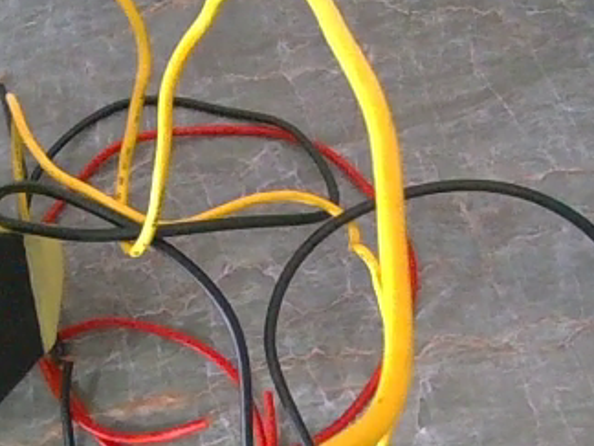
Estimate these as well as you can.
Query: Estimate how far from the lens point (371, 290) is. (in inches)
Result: Somewhere near 9.4 inches.
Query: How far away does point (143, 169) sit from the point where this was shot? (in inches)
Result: 10.9 inches.
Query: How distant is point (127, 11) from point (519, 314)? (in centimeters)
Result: Around 19.3 centimeters, point to point.
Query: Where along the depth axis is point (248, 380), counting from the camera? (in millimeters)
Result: Roughly 222 millimeters.
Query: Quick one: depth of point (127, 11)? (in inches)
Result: Close to 11.7 inches.
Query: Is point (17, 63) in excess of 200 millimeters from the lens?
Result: Yep
